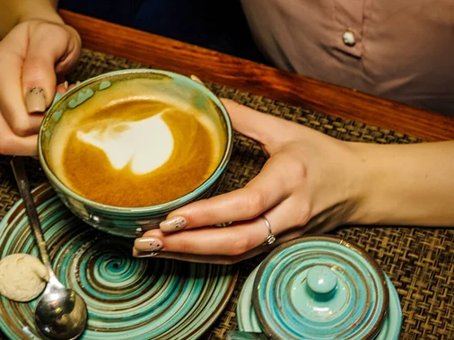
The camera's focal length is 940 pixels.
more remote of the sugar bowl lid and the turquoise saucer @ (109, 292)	the turquoise saucer
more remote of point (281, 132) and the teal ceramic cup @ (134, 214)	point (281, 132)
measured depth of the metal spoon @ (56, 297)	64.4 centimetres
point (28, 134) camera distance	68.7 centimetres
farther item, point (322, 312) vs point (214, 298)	point (214, 298)
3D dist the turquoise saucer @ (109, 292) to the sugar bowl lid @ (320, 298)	17.1 centimetres
